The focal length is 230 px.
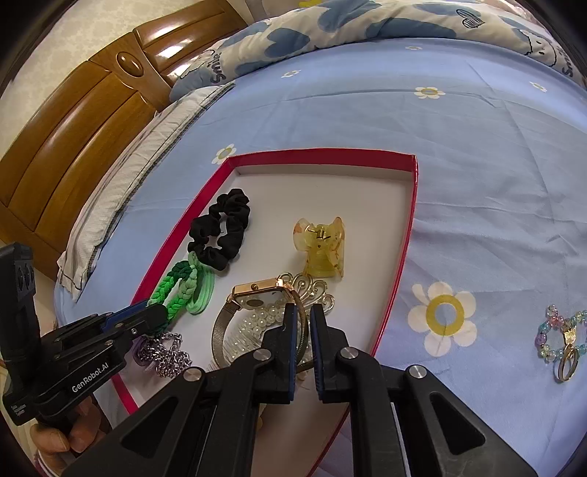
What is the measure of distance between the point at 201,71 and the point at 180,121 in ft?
1.006

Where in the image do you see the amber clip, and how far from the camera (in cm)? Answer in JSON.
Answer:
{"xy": [323, 246], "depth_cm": 13.9}

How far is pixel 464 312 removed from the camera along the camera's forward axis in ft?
0.347

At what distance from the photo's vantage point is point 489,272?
4.29 inches

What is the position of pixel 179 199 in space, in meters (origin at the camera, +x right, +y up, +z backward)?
(-0.174, 0.079, -0.293)

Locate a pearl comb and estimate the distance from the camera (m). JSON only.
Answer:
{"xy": [256, 323], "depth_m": 0.134}

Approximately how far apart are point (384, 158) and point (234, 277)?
0.158m

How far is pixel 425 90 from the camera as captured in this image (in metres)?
0.223

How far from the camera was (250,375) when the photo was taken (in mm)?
67

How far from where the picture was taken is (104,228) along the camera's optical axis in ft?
1.197

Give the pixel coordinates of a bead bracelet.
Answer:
(561,330)

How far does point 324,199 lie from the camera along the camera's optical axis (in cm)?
18.9

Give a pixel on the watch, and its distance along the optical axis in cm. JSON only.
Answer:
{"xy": [256, 293], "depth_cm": 12.5}

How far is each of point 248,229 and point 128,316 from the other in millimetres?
133

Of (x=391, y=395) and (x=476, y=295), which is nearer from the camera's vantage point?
(x=391, y=395)

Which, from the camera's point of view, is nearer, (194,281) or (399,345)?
(399,345)

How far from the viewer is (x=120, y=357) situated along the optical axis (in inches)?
4.13

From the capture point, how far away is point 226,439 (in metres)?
0.040

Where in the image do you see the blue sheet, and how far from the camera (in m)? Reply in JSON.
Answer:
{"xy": [477, 183], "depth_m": 0.140}

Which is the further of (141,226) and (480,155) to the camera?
(141,226)

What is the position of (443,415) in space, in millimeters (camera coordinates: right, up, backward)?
(47, -52, -47)

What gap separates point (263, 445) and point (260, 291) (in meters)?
0.102
